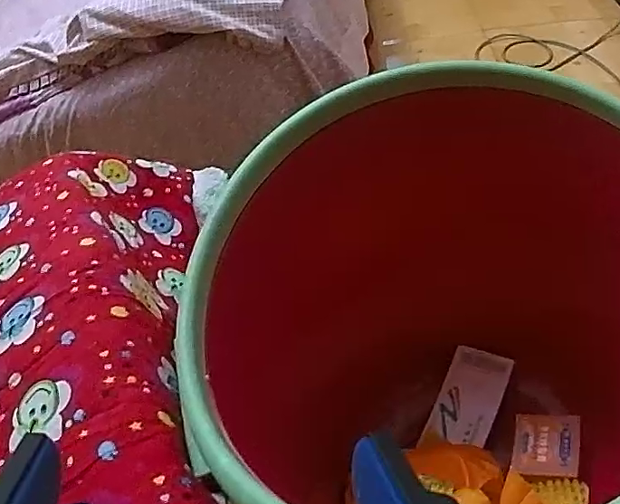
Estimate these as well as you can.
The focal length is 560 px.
Question: Distance of the spot at pixel x=361, y=376 from the lens? Tell me briefly.
Answer: 39 centimeters, roughly.

Question: Distance of the spot at pixel x=367, y=139 from the lens? Tell me briefly.
Answer: 30 centimeters, roughly.

Question: Distance of the red bin near x=474, y=251 from the lens? Tell me briefly.
Answer: 35 centimeters, roughly.

Question: Distance of the spot at pixel x=326, y=73 from the lens? Tell me briefly.
Answer: 81 centimeters, roughly.

Question: Distance of the spot at pixel x=201, y=25 from the lens? Tell me briefly.
Answer: 75 centimeters, roughly.

